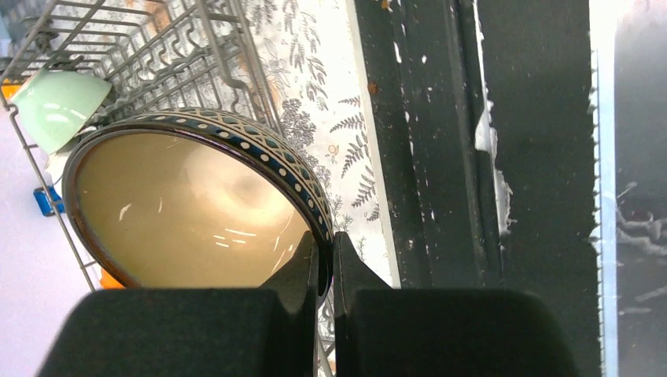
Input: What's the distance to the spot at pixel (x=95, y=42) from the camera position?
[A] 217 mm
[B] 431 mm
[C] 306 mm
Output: B
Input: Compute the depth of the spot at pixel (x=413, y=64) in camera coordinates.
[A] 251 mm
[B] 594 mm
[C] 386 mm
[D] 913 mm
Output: A
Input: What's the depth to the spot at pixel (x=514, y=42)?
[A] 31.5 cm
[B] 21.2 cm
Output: B
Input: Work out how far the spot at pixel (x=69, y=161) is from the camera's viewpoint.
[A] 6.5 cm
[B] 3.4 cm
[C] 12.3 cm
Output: C
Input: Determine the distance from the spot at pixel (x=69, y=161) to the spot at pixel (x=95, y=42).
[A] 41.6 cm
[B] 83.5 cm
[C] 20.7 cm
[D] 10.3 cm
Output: A
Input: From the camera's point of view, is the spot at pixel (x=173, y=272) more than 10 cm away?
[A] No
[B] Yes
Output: B
